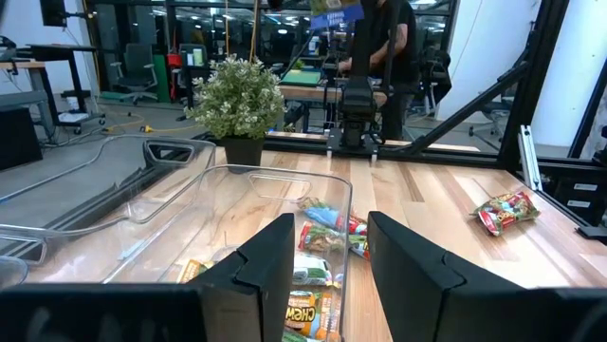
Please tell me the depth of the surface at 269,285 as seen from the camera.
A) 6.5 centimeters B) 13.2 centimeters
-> A)
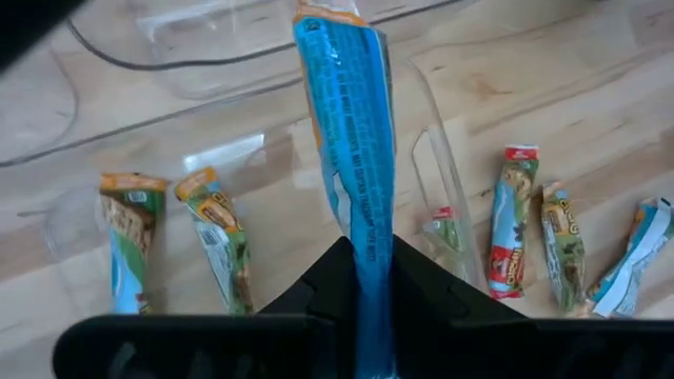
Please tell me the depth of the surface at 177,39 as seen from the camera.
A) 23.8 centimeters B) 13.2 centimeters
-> A)
